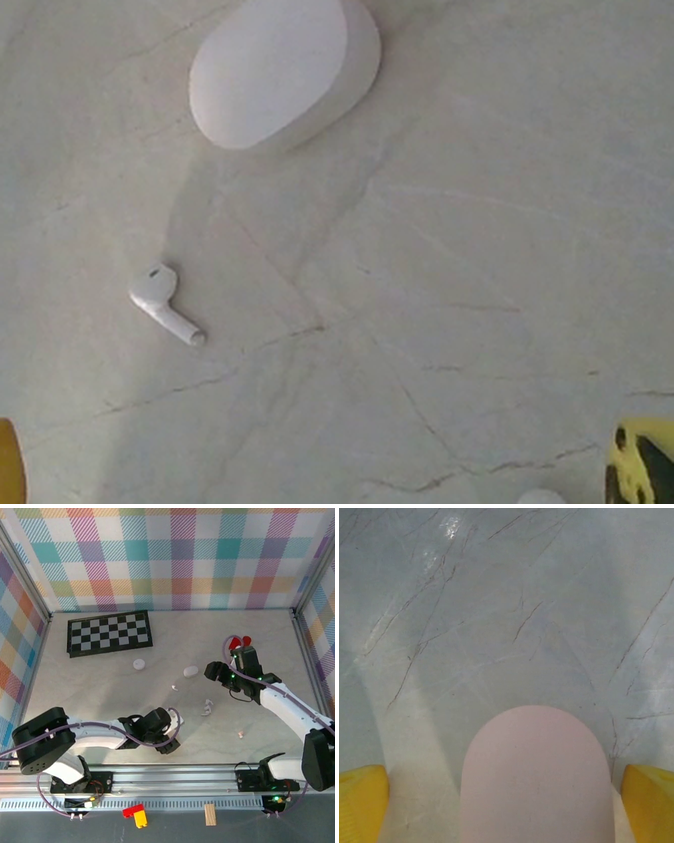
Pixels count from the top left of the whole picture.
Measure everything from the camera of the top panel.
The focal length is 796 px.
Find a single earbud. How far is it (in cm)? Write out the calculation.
Location: (160, 299)
Edges: (145, 270), (178, 337)
Apparent span = sqrt((178 - 145)**2 + (337 - 270)**2) = 75 px
True span ~ 2.5 cm
Distance = focal length * true span / apparent span = 796 * 2.5 / 75 = 26.5 cm
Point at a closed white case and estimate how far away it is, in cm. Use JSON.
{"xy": [283, 61], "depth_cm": 22.0}
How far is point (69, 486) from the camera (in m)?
0.299
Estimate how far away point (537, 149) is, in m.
0.204
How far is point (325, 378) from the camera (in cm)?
23.7
